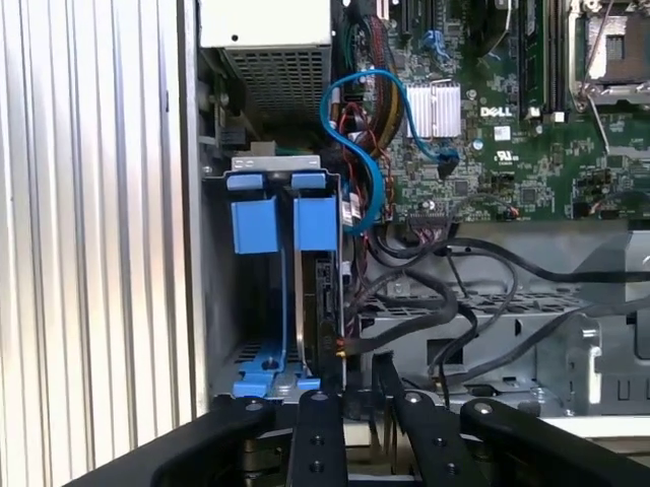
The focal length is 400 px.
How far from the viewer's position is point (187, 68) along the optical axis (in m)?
0.185

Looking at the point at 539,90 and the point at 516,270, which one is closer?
the point at 539,90

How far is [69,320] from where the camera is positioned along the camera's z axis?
1.158 ft

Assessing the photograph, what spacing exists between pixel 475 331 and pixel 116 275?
0.298 m

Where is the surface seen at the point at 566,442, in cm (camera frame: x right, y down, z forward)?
(4.9, 4.0, 8.1)

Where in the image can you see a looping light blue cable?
[363, 153]

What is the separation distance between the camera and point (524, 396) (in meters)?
0.239

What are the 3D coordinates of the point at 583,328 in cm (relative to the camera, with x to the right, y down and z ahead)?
(13.4, 4.1, 20.6)

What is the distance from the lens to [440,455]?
0.077 m

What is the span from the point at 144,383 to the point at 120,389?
0.074ft

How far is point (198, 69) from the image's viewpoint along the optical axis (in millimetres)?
199

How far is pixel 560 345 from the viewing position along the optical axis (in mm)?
234

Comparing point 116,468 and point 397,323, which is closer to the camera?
point 116,468

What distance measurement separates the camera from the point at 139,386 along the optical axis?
1.172ft

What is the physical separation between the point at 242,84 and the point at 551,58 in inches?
9.83

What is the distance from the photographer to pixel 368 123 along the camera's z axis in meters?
0.287

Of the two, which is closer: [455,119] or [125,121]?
[455,119]

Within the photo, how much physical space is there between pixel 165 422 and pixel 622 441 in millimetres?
337
